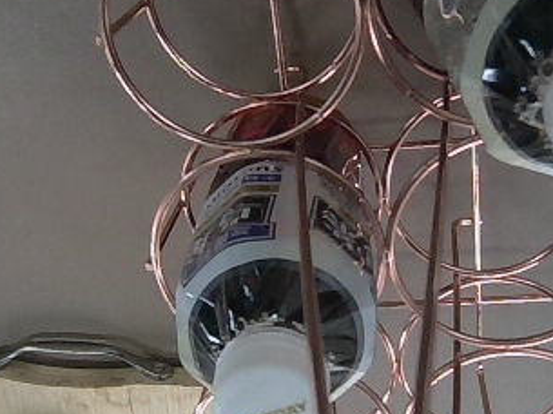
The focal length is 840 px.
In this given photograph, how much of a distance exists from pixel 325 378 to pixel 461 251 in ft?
0.774

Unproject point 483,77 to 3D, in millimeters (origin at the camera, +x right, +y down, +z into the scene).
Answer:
(60, -38, 242)

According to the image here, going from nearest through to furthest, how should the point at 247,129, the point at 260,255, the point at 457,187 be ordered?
the point at 260,255 → the point at 247,129 → the point at 457,187

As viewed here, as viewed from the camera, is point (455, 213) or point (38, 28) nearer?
point (38, 28)

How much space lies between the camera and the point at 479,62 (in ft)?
0.793

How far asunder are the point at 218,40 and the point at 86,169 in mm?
106

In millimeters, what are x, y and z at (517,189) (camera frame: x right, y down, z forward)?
(126, -9, 435)

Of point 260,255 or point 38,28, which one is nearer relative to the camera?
point 260,255

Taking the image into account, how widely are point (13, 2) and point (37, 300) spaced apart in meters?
0.184

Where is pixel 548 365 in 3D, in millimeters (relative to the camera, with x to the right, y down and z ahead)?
(163, 95, 497)

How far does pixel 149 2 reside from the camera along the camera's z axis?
1.259 feet

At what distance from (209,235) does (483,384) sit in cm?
26.9

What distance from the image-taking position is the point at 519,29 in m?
0.232

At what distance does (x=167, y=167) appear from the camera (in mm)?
450

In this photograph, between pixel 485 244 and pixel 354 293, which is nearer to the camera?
pixel 354 293

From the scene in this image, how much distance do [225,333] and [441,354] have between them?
10.51 inches

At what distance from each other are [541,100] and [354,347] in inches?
4.06

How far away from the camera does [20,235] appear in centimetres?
48.5

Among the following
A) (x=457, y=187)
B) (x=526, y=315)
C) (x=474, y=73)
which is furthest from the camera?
(x=526, y=315)

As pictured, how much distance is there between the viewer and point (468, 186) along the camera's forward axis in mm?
438

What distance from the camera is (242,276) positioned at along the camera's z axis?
271 mm

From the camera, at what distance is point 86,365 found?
20.87 inches

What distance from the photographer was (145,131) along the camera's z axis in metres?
0.440
